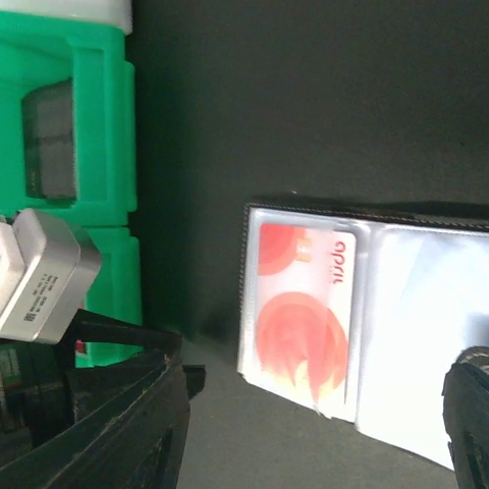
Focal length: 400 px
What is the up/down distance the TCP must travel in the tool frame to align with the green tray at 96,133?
Nudge it 1.1 inches up.
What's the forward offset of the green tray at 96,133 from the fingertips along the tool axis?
6.9 inches in the pointing direction.
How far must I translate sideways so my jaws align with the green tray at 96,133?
Estimate: 5.3 inches to the left.
